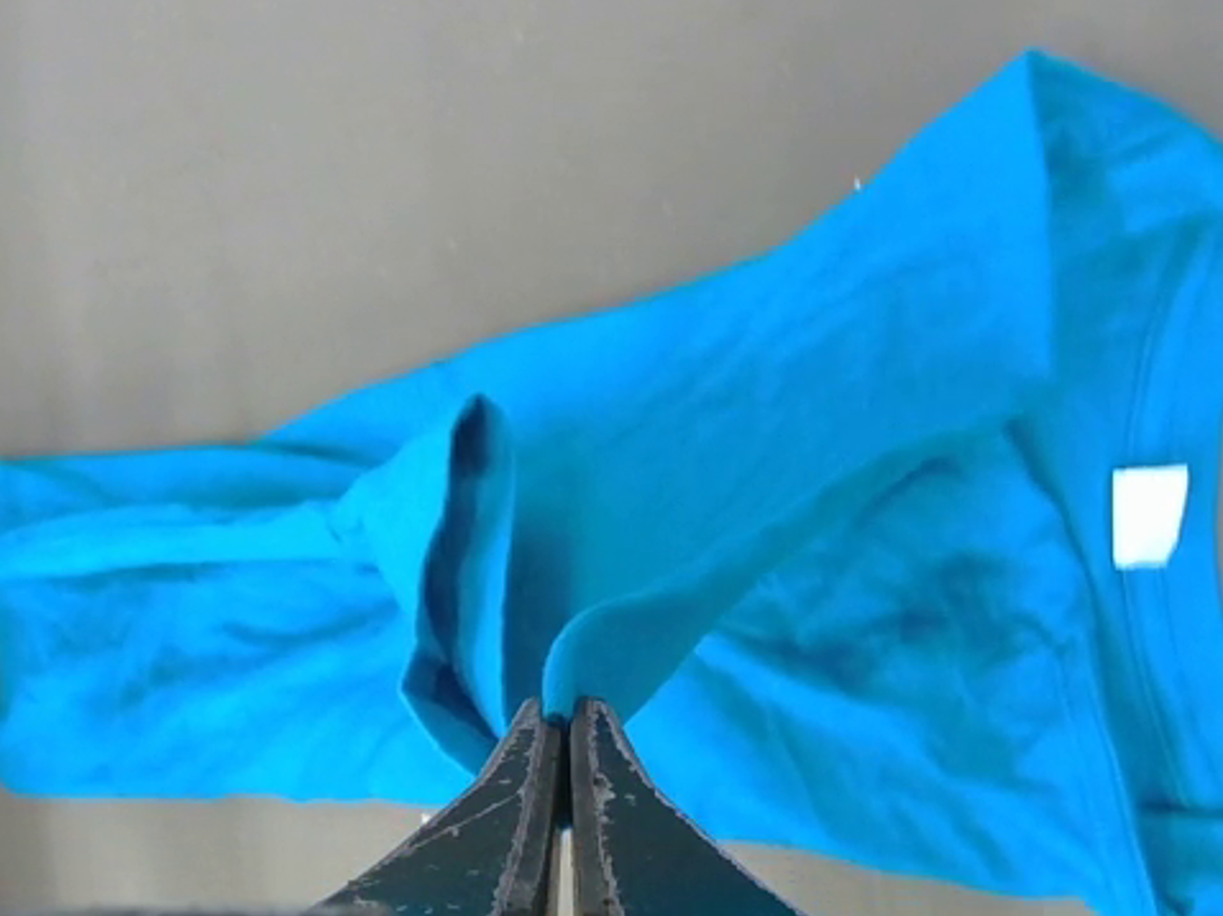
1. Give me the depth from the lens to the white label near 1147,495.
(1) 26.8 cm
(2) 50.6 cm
(1) 26.8 cm
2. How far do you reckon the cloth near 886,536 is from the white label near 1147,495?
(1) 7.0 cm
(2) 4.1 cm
(1) 7.0 cm
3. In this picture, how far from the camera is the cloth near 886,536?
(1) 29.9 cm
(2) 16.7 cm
(1) 29.9 cm
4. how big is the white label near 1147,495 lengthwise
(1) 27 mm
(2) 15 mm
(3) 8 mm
(1) 27 mm
